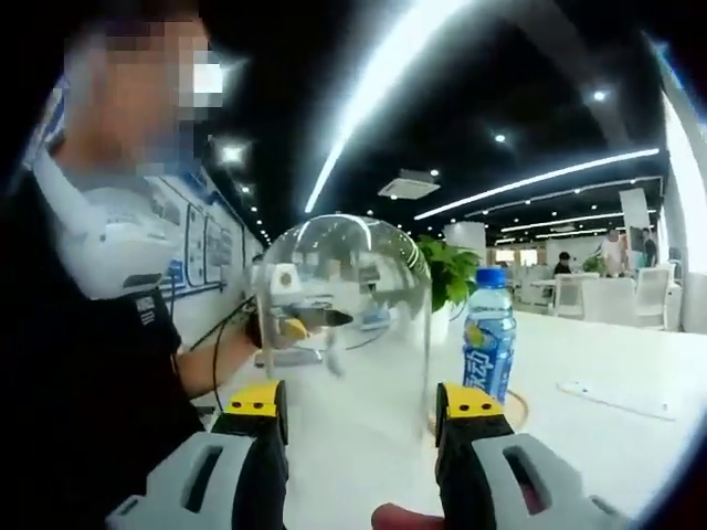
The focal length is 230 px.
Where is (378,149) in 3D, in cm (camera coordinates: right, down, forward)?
(22.1, -179.1, 309.2)

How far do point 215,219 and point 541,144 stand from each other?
5.36m

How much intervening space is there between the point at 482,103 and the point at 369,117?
1371mm

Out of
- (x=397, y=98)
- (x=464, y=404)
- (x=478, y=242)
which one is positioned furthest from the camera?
(x=478, y=242)

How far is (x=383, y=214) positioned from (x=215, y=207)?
12.125ft

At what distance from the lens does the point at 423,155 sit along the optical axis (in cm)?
315.9

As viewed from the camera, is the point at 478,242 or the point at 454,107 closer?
the point at 454,107

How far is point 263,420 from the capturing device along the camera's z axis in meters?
0.07

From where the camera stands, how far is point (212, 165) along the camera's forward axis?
301.0 cm

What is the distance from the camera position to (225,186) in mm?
3631

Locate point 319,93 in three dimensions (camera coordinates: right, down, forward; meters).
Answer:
(-0.468, -1.927, 1.952)

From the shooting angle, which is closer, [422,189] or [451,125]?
[451,125]

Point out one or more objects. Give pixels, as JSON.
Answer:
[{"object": "desk", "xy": [597, 425]}]

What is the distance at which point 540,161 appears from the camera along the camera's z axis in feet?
8.48

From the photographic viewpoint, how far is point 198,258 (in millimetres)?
2740

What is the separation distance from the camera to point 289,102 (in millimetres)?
2042

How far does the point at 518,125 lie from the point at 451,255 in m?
2.89

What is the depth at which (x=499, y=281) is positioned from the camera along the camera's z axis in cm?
24.7
